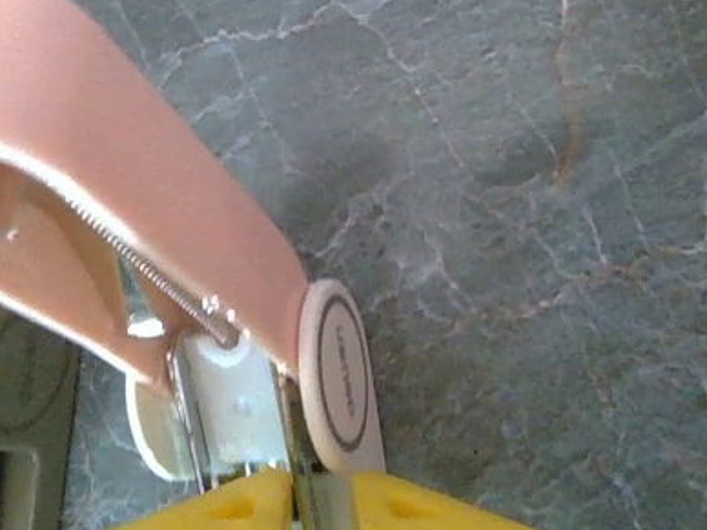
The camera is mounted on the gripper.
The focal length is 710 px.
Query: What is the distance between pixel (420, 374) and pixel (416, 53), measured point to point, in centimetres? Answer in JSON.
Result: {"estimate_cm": 5}
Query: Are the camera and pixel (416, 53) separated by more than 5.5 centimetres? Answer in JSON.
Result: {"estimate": true}
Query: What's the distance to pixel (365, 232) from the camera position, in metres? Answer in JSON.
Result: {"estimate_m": 0.11}
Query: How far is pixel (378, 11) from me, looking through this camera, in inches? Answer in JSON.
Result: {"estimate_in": 4}
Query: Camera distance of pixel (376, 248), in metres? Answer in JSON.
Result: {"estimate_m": 0.11}
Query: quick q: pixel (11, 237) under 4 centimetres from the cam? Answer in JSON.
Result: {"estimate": false}
